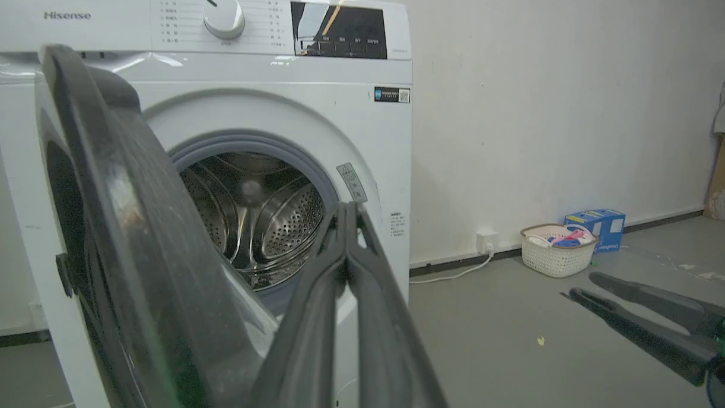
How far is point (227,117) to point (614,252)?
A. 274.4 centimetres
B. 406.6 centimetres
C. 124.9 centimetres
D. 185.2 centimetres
D

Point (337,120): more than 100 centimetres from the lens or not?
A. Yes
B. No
B

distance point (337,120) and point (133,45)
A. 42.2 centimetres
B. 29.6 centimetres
B

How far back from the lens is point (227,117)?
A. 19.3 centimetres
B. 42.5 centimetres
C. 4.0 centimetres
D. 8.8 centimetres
B

